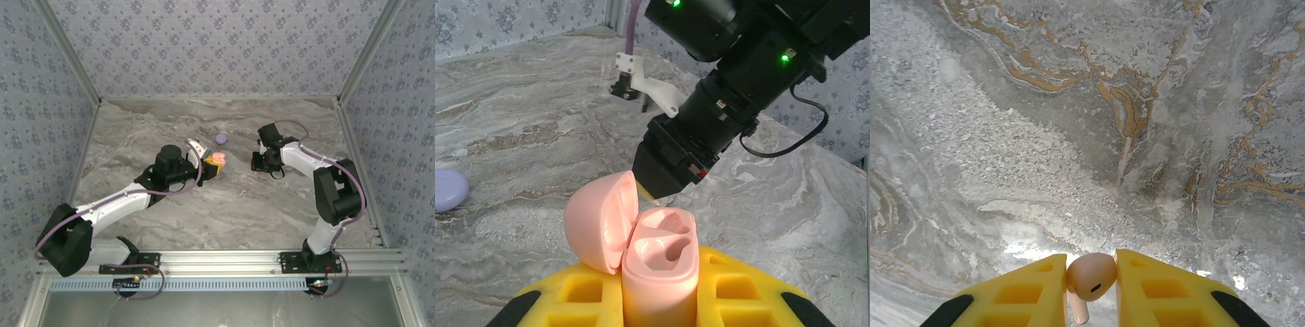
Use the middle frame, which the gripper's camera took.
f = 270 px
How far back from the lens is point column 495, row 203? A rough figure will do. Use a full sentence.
The distance between the camera and point column 495, row 203 comes out to 29 centimeters.

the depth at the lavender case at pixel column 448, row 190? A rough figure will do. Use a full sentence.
The camera sees the lavender case at pixel column 448, row 190 at a depth of 27 centimeters.

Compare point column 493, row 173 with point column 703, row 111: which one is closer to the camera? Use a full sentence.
Of point column 493, row 173 and point column 703, row 111, the one in front from the camera's view is point column 703, row 111.

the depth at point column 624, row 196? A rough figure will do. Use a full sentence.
The estimated depth of point column 624, row 196 from the camera is 9 centimeters.

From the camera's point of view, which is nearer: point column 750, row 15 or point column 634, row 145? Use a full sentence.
Of the two, point column 750, row 15 and point column 634, row 145, the one nearest the camera is point column 750, row 15.

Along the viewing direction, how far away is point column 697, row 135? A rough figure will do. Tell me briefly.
Point column 697, row 135 sits 23 centimeters from the camera.

